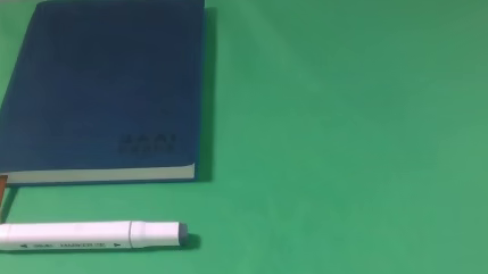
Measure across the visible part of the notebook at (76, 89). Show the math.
Actual size ≈ 15.8 cm
Edges: (6, 92), (201, 86)
Apparent size = √((201 − 6)² + (92 − 86)²) = 195 px
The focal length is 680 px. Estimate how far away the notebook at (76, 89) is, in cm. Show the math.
Distance from the camera = focal length × actual size / apparent size = 680 × 15.8 / 195 = 55.1 cm
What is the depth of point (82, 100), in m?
0.538
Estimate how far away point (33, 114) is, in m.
0.533
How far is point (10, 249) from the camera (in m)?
0.461
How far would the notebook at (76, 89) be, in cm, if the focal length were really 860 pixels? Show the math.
Distance from the camera = focal length × actual size / apparent size = 860 × 15.8 / 195 = 69.7 cm
